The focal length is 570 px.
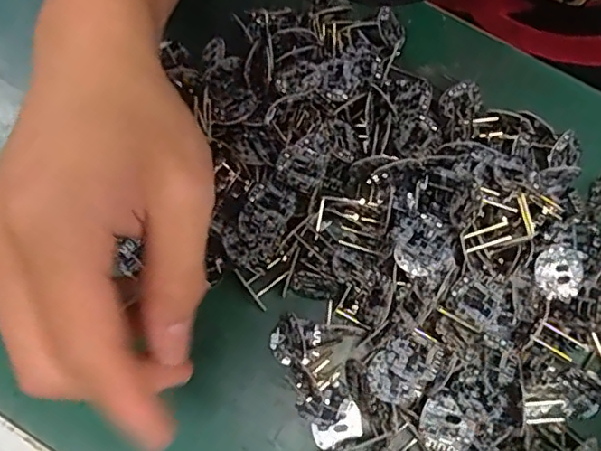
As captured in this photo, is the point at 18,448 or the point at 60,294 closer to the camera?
the point at 60,294

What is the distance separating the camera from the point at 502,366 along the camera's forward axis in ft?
0.811

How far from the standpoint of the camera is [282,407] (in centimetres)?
27.1

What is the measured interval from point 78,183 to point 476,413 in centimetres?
17.5

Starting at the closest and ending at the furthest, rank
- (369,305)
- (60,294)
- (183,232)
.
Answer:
(60,294) < (183,232) < (369,305)

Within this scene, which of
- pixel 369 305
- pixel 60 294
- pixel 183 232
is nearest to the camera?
pixel 60 294

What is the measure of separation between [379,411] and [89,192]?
0.155 meters

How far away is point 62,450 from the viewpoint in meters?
0.268

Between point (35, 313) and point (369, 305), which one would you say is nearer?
point (35, 313)

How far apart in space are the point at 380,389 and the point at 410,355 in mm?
19

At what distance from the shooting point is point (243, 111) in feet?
0.909

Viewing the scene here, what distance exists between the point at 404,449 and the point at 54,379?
0.507 feet

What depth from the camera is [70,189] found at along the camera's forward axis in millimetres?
167

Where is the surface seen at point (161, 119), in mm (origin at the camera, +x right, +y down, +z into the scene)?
(-47, -36, 195)

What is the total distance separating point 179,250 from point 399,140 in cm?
14.1

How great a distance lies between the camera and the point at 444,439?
23.5 centimetres

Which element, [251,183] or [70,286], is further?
[251,183]

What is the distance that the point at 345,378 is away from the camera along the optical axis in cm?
26.8

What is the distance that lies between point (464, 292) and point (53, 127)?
0.171 m

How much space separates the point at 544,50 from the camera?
0.320 m

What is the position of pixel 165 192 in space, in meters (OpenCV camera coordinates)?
(-0.043, -0.010, 0.186)

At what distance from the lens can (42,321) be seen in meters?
0.172

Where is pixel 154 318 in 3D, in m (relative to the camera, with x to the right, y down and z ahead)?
(-0.048, 0.031, 0.193)
